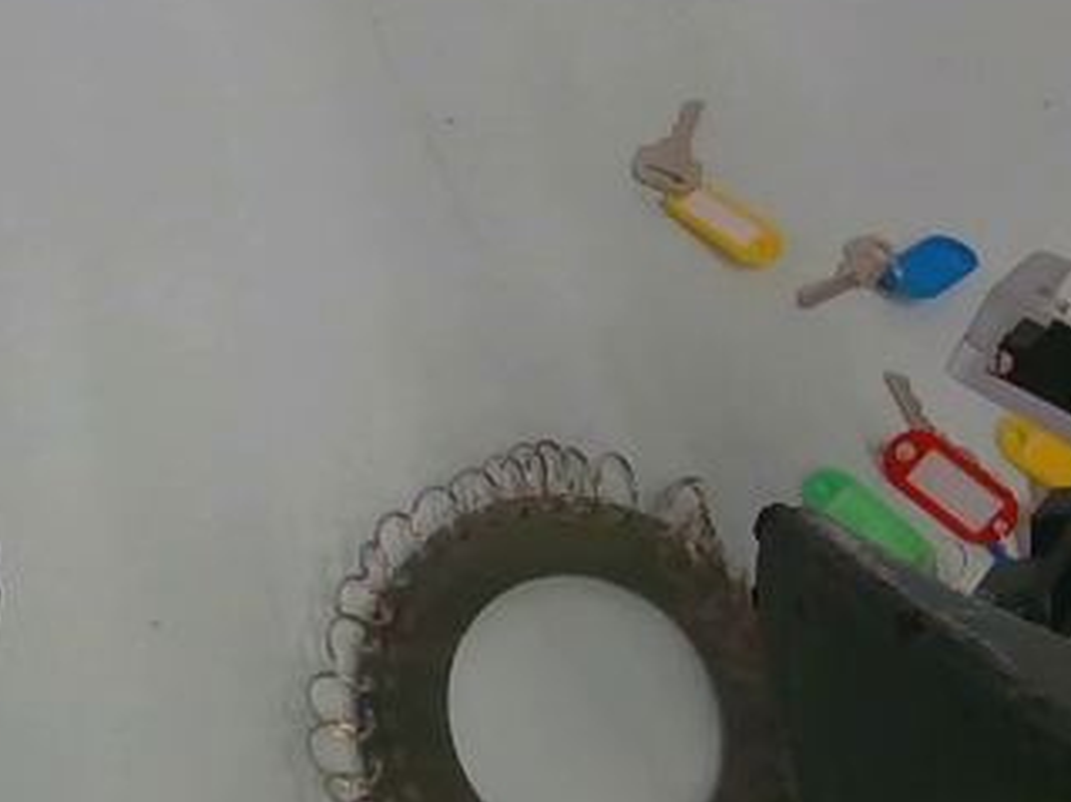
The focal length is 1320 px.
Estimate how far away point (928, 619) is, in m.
0.11
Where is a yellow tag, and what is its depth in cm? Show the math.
Pixel: (703, 209)
Opposite edges: (678, 195), (776, 254)
Span in pixels = √((776 − 678)² + (254 − 195)²) = 114 px
True span ≈ 4.1 cm
Distance from the camera = focal length × true span / span in pixels = 1320 × 4.1 / 114 = 47.5 cm
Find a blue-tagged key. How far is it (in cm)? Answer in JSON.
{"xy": [935, 263], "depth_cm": 49.2}
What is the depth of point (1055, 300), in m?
0.26
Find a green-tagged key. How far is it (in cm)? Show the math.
Pixel: (837, 481)
Opposite edges: (807, 478), (930, 546)
Span in pixels = √((930 − 807)² + (546 − 478)²) = 141 px
True span ≈ 4.6 cm
Distance from the camera = focal length × true span / span in pixels = 1320 × 4.6 / 141 = 43.1 cm
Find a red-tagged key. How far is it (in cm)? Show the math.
Pixel: (921, 461)
Opposite edges: (892, 439), (1008, 531)
Span in pixels = √((1008 − 892)² + (531 − 439)²) = 148 px
True span ≈ 4.8 cm
Distance from the camera = focal length × true span / span in pixels = 1320 × 4.8 / 148 = 42.8 cm
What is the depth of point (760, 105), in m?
0.53
